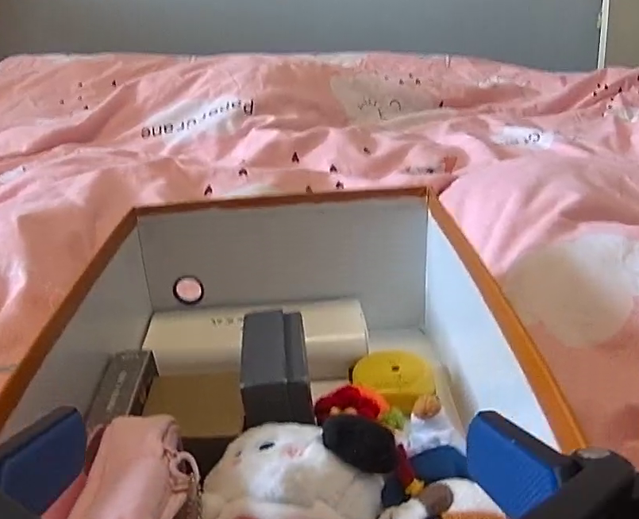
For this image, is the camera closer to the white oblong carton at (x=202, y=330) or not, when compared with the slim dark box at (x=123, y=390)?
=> No.
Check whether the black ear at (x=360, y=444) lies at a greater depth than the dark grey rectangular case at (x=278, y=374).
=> No.
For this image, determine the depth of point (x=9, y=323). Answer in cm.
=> 37.9 cm.
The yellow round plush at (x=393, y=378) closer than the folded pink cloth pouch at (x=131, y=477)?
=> No.
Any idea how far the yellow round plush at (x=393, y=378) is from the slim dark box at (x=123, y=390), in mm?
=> 165 mm.
